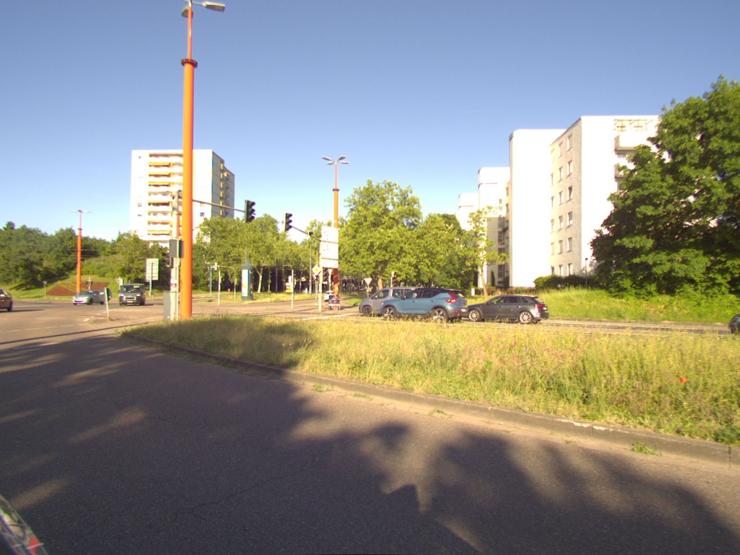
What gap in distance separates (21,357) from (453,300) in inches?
621

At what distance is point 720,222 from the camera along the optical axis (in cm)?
2831

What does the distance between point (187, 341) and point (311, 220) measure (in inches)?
2719

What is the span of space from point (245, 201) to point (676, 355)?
22390 mm

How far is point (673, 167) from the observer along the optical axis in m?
27.2

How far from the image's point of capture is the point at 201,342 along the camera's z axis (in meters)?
9.89

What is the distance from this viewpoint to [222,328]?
447 inches

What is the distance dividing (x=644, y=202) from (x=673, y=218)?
195 centimetres

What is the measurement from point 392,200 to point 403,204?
165 centimetres

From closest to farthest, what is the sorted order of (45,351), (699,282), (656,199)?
(45,351) → (656,199) → (699,282)

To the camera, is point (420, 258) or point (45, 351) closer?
point (45, 351)

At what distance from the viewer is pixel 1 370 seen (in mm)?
7952

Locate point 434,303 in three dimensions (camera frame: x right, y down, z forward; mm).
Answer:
(2936, 1139, 21231)

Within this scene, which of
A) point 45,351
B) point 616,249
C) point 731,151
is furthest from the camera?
point 616,249

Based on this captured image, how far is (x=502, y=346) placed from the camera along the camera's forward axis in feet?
23.5

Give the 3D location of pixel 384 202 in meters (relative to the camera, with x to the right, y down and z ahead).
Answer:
(1.86, -9.73, 61.88)

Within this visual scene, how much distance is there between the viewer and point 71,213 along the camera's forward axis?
64.9 metres

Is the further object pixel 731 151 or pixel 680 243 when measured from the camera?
pixel 680 243

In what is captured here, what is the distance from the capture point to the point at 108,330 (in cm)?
1542

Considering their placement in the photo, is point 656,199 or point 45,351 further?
point 656,199

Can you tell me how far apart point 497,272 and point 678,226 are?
47.4 metres

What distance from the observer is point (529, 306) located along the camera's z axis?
2233cm

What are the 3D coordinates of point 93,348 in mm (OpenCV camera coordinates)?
(-6368, 1595, 10532)
